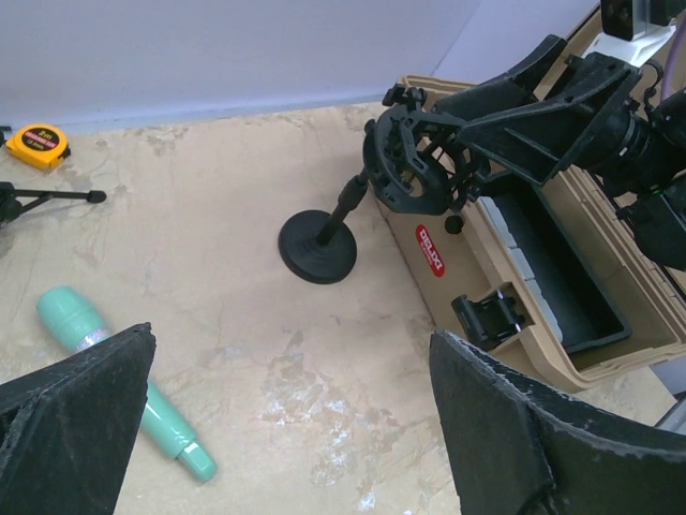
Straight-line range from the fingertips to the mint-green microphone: 36.4 cm.
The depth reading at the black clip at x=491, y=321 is 46.7 cm.
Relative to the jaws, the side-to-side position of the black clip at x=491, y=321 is 18.6 cm to the right.
